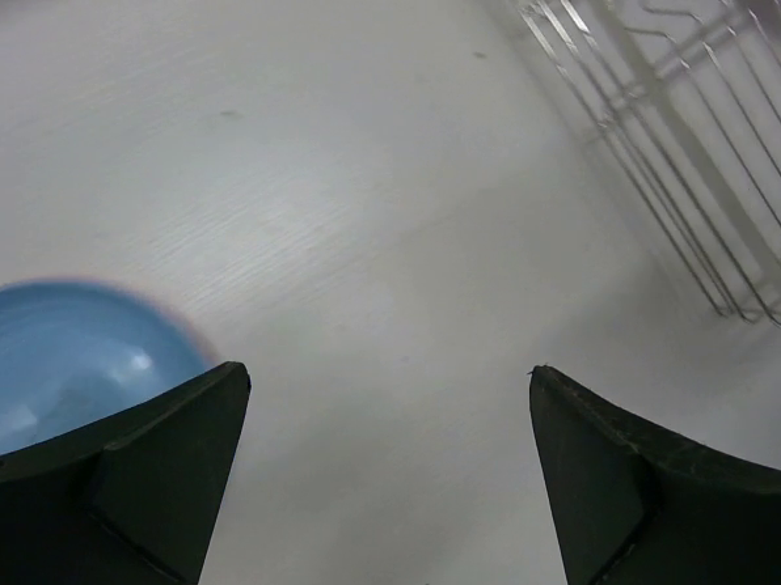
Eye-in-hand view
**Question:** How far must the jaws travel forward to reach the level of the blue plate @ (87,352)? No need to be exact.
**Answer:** About 12cm.

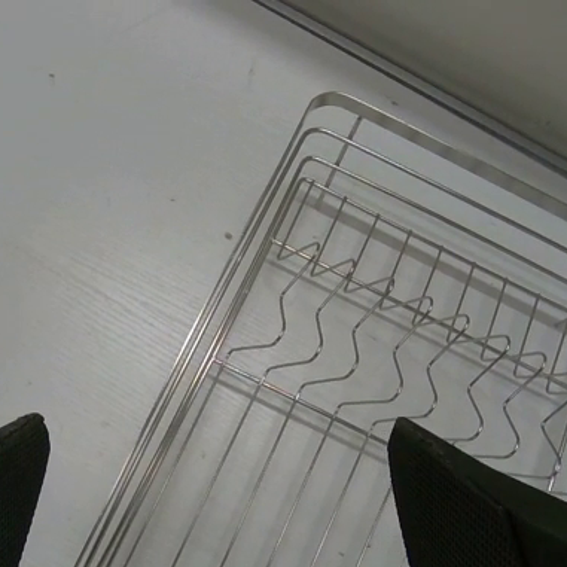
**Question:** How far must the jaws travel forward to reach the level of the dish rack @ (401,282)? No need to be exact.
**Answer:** About 28cm.

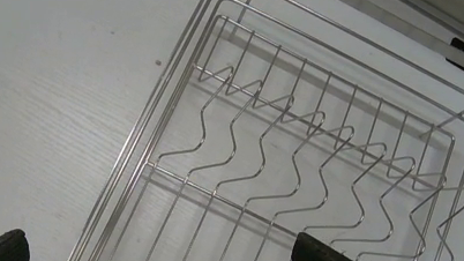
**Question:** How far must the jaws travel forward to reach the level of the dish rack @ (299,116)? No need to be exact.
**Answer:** About 27cm.

